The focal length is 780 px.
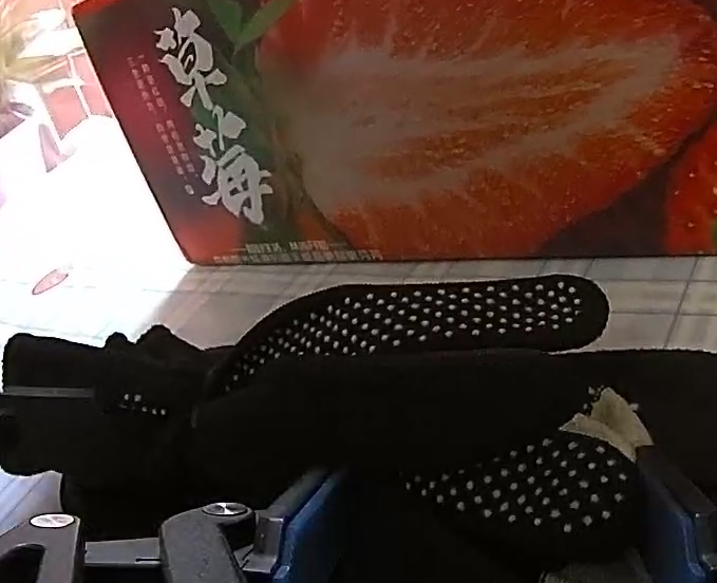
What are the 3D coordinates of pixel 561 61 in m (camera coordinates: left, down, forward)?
(-0.056, -0.065, 0.211)

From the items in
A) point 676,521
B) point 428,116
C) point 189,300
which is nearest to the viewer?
point 676,521

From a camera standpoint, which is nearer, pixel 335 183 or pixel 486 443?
pixel 486 443

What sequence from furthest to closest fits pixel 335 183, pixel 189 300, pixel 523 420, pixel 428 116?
1. pixel 189 300
2. pixel 335 183
3. pixel 428 116
4. pixel 523 420

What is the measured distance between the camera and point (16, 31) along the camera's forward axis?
637 millimetres

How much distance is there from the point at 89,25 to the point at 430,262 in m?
0.171

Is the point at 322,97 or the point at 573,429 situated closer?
the point at 573,429

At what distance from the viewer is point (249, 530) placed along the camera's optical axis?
9.9 cm

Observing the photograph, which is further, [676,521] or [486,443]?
[486,443]

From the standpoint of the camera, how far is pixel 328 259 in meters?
0.313

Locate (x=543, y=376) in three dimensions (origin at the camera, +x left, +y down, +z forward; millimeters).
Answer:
(-31, 15, 131)

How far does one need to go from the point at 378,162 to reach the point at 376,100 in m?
0.024

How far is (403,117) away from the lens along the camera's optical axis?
0.251m

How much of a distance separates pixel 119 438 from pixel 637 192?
163 mm

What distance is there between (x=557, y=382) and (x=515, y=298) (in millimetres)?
29

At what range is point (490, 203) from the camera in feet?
0.840

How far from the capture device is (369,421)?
0.135m

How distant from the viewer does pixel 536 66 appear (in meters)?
0.216

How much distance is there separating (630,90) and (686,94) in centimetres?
1.6

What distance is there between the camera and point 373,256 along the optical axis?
0.298 meters

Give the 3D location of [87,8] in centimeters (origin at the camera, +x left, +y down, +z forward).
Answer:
(11.4, -11.3, 29.6)

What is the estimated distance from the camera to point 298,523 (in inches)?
4.07

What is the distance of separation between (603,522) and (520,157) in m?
0.146
